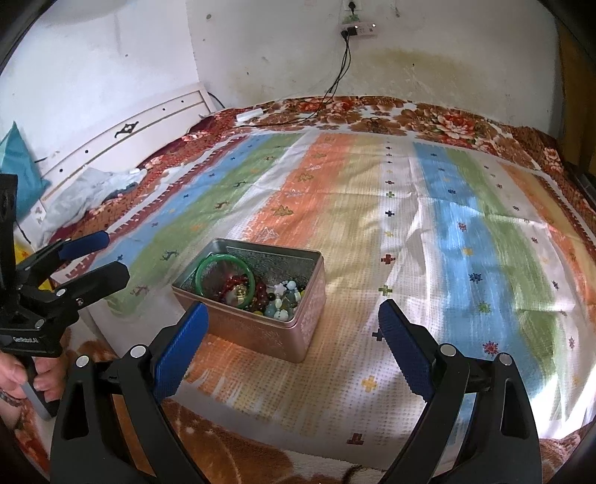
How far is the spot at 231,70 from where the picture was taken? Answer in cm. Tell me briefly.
The spot at 231,70 sits about 101.8 cm away.
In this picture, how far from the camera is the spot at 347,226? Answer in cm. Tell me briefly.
It's 36.7 cm away.
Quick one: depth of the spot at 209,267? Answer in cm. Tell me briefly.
Close to 26.5 cm.
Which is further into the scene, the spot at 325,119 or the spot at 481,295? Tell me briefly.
That's the spot at 325,119.
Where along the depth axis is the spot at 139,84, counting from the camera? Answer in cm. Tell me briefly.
74.9 cm or so.
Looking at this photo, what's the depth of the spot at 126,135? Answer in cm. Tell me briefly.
I'd estimate 76.0 cm.
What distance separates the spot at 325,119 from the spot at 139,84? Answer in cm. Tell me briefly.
98.4 cm or so.
